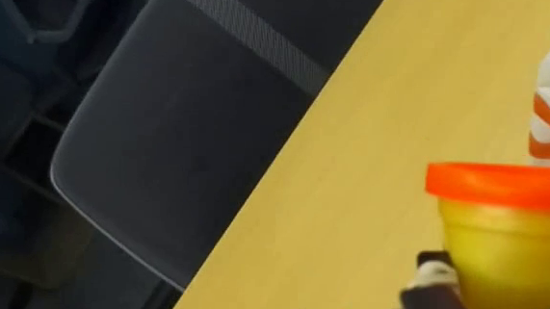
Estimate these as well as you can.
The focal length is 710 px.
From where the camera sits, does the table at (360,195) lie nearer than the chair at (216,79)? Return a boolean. True
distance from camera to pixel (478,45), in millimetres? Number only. 575
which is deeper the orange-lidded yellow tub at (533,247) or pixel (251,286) pixel (251,286)
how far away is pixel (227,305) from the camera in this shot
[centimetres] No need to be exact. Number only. 66
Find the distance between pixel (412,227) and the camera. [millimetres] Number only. 530
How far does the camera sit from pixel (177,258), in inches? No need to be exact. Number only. 32
